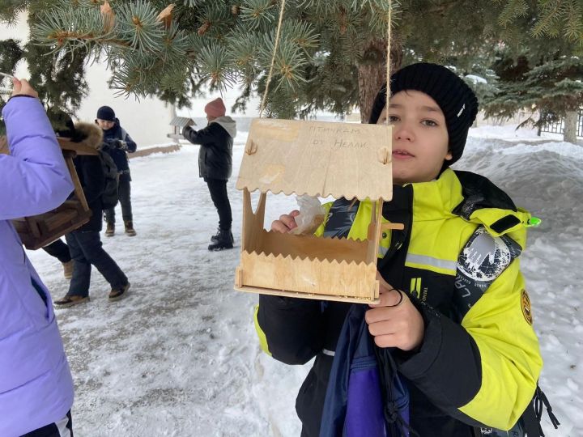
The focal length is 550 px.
Tell me how far into the scene the black trousers @ <88, 257> sits, measured from the camera.
(A) 2.96m
(B) 1.92m

(A) 2.96m

